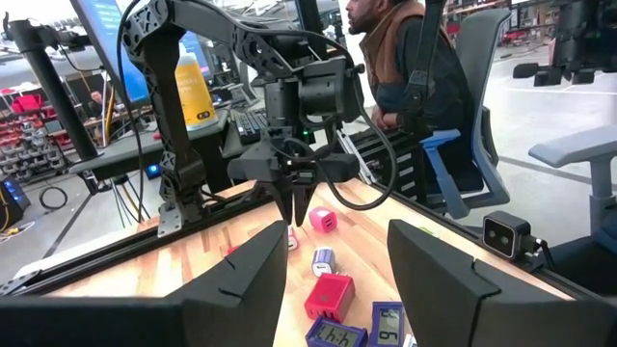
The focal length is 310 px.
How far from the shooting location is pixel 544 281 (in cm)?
35.6

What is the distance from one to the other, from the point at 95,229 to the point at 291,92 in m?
3.536

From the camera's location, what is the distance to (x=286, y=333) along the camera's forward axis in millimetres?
379

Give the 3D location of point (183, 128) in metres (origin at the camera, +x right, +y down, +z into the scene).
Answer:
(-0.245, -0.092, 0.599)

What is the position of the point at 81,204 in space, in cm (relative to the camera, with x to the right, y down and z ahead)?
(-289.8, 35.7, 389.9)

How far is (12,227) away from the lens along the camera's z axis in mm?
3744

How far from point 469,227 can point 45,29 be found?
3.700 feet

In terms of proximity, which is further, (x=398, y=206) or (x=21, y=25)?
(x=21, y=25)

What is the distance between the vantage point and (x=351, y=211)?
60.1 centimetres

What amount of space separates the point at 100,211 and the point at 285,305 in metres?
3.995

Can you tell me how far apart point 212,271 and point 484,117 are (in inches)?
53.64

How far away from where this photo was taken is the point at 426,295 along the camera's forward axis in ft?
0.257

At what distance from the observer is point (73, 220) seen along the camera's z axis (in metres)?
3.547

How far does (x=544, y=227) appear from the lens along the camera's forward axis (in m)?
1.590

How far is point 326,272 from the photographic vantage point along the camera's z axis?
0.441 meters

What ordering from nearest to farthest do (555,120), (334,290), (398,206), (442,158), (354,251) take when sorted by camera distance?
(334,290) < (354,251) < (398,206) < (442,158) < (555,120)

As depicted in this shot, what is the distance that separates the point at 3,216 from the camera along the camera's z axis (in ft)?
12.116

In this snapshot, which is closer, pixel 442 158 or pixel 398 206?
pixel 398 206

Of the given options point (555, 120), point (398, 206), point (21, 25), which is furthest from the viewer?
point (555, 120)

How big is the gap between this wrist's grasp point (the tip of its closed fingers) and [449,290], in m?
0.047

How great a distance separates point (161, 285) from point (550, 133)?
9.931 ft

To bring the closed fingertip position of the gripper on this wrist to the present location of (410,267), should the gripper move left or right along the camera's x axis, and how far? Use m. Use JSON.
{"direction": "right", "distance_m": 0.018}

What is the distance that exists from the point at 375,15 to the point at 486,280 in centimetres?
125.1

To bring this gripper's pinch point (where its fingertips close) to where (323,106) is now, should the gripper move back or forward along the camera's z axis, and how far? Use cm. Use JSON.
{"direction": "forward", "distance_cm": 27.5}

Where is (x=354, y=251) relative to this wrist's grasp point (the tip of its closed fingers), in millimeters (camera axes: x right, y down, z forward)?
(58, 98, 382)

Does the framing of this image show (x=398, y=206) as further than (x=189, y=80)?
No

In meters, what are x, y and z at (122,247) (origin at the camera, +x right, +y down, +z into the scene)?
(-0.405, 0.152, 0.667)
